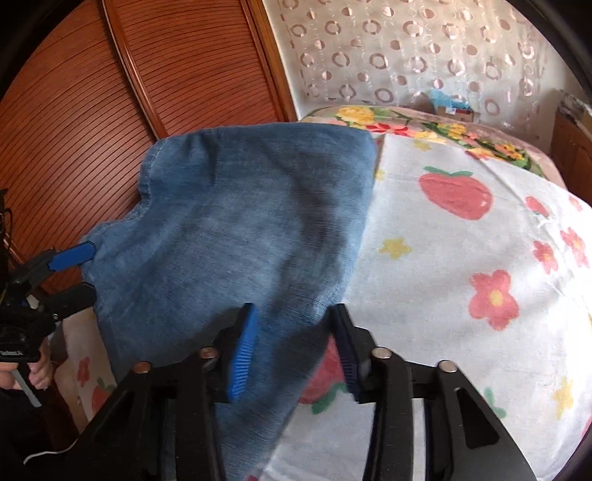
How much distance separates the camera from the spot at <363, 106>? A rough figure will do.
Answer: approx. 117cm
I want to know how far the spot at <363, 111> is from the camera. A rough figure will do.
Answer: approx. 109cm
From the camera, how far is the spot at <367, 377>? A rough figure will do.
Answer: approx. 7cm
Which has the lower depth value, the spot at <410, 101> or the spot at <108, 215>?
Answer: the spot at <108, 215>
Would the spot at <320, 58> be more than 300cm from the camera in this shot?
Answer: no
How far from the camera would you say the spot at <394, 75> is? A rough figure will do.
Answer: approx. 131cm
